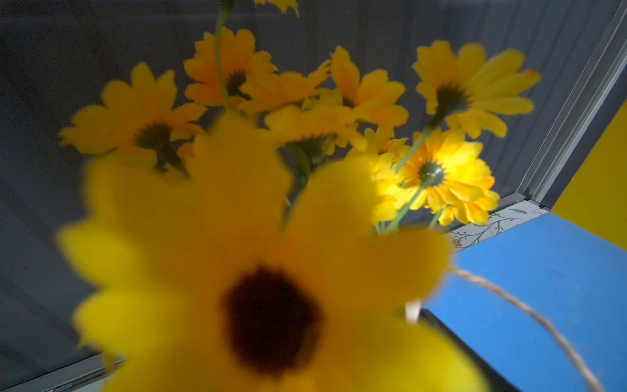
viewer distance to the bloom at (469, 87): 4 in
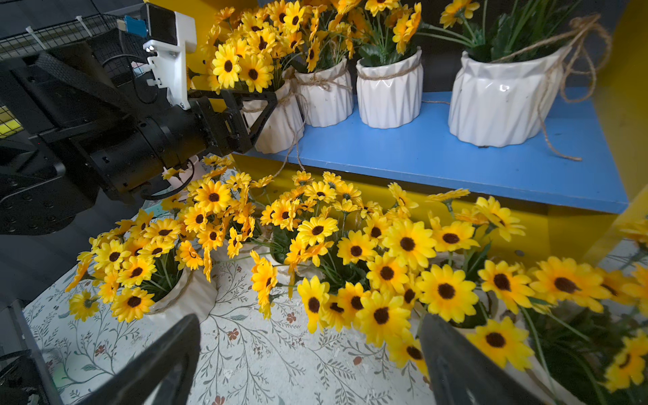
viewer distance to the white ribbed pot at (388, 97): 12 in
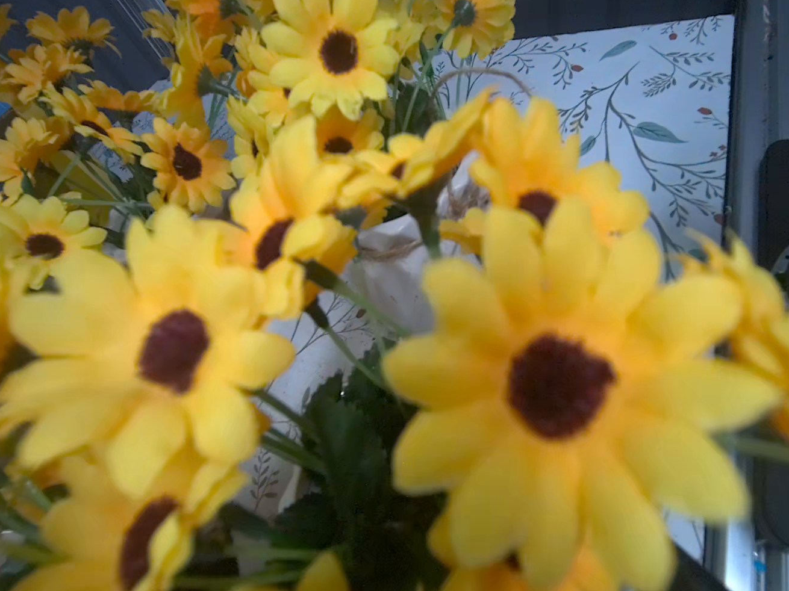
viewer distance to the sunflower at (329, 37): 5 in
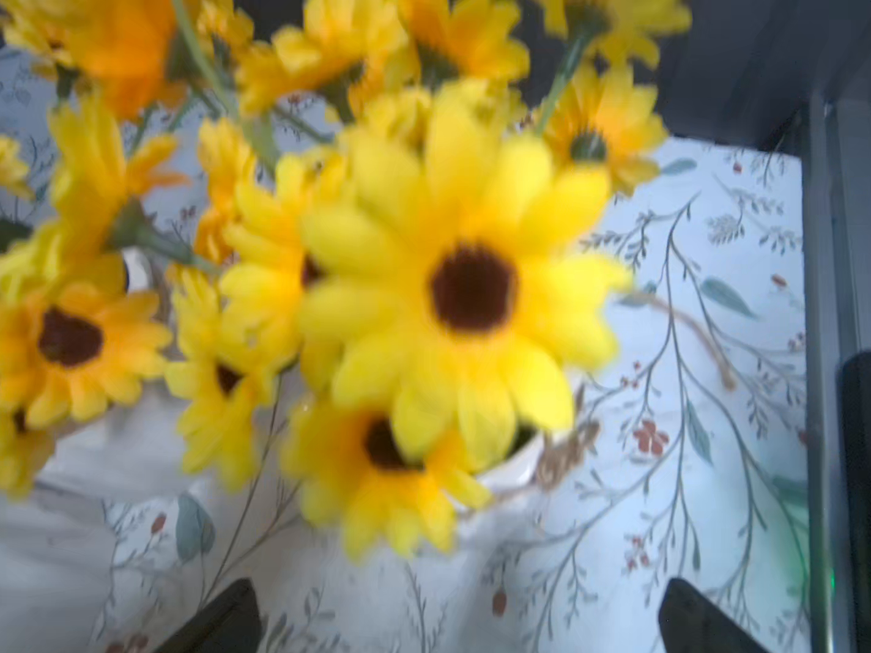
viewer distance to the sunflower at (605, 128): 4 in
